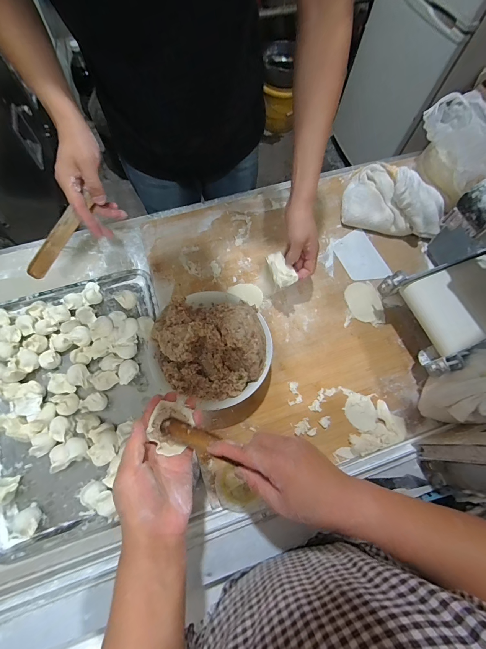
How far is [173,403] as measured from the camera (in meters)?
0.380

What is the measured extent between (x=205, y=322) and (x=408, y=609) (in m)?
0.349

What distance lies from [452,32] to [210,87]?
107.8cm

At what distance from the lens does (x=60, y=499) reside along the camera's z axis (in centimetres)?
47.6

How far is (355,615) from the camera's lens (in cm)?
22.8

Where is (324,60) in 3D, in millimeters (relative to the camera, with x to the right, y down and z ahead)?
(112, -361, 406)

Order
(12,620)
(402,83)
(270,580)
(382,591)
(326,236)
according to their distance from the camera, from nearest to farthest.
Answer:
1. (382,591)
2. (270,580)
3. (12,620)
4. (326,236)
5. (402,83)

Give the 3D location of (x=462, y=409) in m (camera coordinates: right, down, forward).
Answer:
(0.306, 0.119, 0.413)

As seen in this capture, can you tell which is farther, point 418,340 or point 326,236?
point 326,236

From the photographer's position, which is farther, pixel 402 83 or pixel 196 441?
pixel 402 83

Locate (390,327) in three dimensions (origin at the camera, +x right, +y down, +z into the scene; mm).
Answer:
(284, 6, 569)

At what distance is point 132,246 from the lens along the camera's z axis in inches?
25.70

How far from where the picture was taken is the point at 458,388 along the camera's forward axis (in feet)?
1.421

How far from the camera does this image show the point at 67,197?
0.420 metres

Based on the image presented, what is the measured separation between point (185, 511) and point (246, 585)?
0.155 metres

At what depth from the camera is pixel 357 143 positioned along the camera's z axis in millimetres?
1603

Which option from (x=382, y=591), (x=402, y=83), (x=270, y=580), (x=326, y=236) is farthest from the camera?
(x=402, y=83)

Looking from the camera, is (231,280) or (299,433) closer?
(299,433)

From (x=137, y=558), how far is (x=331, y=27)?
641 mm

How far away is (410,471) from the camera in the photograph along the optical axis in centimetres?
46.4

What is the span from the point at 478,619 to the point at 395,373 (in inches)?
14.93

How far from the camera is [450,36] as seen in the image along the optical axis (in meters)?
1.009

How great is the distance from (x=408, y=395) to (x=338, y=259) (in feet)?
0.960
